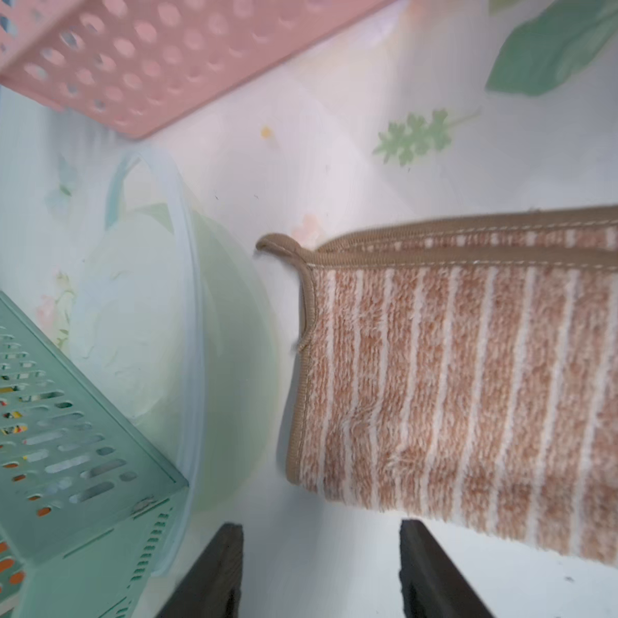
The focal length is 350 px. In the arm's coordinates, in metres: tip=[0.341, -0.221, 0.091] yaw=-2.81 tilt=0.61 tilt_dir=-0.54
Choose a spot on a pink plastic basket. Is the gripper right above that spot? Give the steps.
Pink plastic basket: pixel (127, 61)
Where the gripper would land: (392, 431)
Offset right in the image ≈ -0.113 m
Offset up in the image ≈ 0.166 m
Image right, in the arm's axes = (cos(yaw), sin(yaw)) = (cos(-2.81), sin(-2.81)) = (-0.946, -0.326)
Image up, in the arm's axes = (-sin(yaw), cos(yaw)) = (0.326, -0.946)
Move = offset right × image right + offset up × image up = -0.113 × (-0.946, -0.326) + 0.166 × (0.326, -0.946) = (0.161, -0.120) m
Goal = tip + move = (0.341, -0.221) + (0.161, -0.120) = (0.502, -0.341) m
Distance to move = √(0.161² + (-0.120)²) = 0.201 m
Lined up (within 0.02 m)? 0.201 ≥ 0.02, so no
